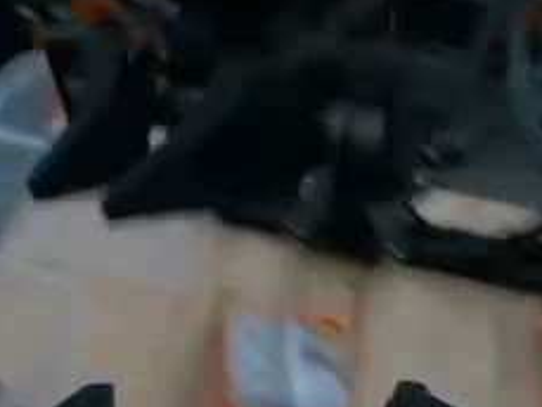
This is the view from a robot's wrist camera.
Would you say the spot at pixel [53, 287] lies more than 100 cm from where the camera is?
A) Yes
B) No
B)
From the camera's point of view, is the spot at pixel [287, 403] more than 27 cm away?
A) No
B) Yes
B)
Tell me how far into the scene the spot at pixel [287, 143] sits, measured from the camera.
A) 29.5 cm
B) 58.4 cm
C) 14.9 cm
A)
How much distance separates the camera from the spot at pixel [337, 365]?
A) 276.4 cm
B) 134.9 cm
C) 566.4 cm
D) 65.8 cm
D)
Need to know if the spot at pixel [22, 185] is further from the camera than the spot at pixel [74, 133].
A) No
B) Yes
B)
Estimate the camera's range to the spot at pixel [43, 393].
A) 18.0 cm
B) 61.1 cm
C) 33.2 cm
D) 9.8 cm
B)
